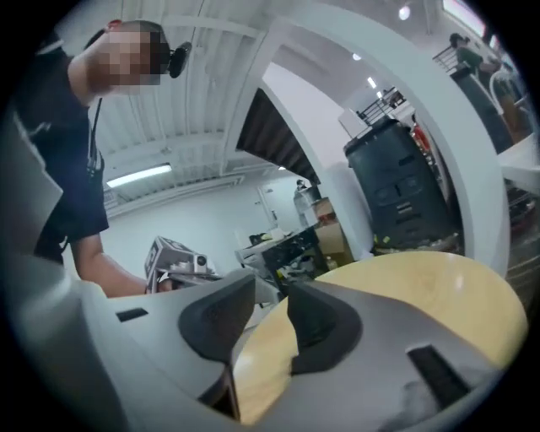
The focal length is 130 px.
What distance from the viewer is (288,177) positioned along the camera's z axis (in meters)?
4.43

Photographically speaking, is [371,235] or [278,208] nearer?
[371,235]

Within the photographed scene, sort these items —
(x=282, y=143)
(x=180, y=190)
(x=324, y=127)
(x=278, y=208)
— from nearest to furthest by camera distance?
(x=324, y=127), (x=282, y=143), (x=180, y=190), (x=278, y=208)

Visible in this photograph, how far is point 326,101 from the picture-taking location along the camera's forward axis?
5.858 ft

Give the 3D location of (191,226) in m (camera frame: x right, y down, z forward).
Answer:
(-1.952, 0.321, 2.820)

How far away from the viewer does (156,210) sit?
8.348 ft

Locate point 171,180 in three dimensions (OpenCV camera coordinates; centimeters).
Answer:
(-233.6, -76.8, 251.6)

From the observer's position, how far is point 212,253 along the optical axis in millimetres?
2862

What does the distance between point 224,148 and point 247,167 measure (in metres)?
0.98

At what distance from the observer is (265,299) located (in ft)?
2.27

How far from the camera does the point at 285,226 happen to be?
3.86 m

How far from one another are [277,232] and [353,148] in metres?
0.86

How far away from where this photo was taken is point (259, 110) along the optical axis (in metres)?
1.62

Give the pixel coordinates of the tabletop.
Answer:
(404,288)

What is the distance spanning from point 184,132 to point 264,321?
2455 millimetres

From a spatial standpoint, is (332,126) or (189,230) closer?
(332,126)

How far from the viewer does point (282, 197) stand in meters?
4.10

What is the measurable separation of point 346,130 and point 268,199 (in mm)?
2743
